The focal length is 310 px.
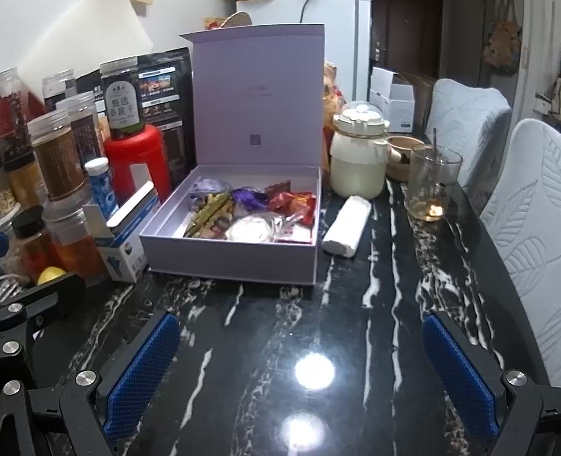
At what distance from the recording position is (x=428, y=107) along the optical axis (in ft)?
3.00

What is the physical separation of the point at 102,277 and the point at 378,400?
36.5 cm

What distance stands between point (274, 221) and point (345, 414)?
0.27 meters

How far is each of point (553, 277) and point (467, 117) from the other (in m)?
0.54

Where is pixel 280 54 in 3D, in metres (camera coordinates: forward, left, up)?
(0.428, 0.003, 0.274)

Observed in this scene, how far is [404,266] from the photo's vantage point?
1.229 ft

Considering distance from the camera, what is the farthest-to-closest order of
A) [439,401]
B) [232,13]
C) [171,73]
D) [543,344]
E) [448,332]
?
[232,13]
[171,73]
[543,344]
[439,401]
[448,332]

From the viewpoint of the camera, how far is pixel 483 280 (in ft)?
1.11

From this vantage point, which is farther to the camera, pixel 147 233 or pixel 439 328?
pixel 147 233

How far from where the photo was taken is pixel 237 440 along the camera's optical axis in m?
0.21

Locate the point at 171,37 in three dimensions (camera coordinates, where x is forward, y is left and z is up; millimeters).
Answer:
(743, 335, 564)

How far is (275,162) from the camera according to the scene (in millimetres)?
511

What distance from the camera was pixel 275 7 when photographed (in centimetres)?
91.9

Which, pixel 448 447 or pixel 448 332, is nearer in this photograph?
pixel 448 332

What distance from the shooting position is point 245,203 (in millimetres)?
428

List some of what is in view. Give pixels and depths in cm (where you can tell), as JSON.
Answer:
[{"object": "cream pot", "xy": [357, 153], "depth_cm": 45.7}, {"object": "spoon", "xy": [434, 143]}, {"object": "open lavender box", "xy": [228, 261], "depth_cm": 35.5}, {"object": "white soft roll", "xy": [348, 225], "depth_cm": 42.2}]

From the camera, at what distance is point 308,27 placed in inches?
14.90

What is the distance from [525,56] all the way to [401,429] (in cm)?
208.5
